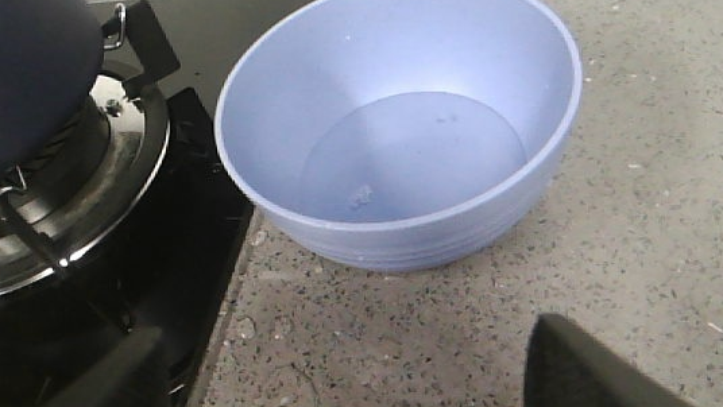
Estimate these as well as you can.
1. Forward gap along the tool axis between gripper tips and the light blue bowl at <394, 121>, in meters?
Something like 0.216 m.
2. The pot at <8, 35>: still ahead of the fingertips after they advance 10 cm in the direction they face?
yes
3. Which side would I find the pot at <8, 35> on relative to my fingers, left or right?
Hmm, left.
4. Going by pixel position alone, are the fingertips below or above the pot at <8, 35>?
In the image, the fingertips are below the pot at <8, 35>.
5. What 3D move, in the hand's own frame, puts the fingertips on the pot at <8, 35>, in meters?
The gripper should go 0.137 m left, 0.034 m up and 0.179 m forward.
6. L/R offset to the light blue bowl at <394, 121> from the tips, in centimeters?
Approximately 2.4 cm right.
